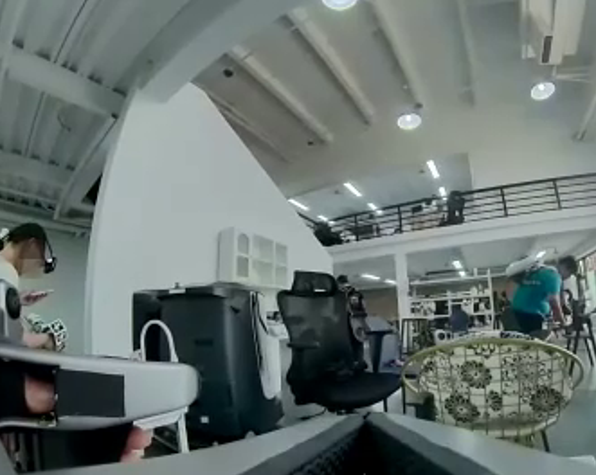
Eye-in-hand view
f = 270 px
Query: Which has the larger distance to the camera, the surface at (153,139) or the surface at (499,227)?
Result: the surface at (499,227)
Query: At what distance from the camera does the surface at (148,339) appear, in metres?
Result: about 1.72 metres
Query: what is distance of the surface at (328,339) to the camera
Report lengths in metres.
Result: about 1.65 metres
Query: Distance of the surface at (179,198) from the lens, in metres?
Result: about 2.84 metres
Query: Estimate the true distance between the surface at (499,227) and the surface at (431,222). Report lengths in metres.
Result: about 1.54 metres
Query: What's the camera depth reading for the surface at (569,155), in metres?
Result: about 3.98 metres
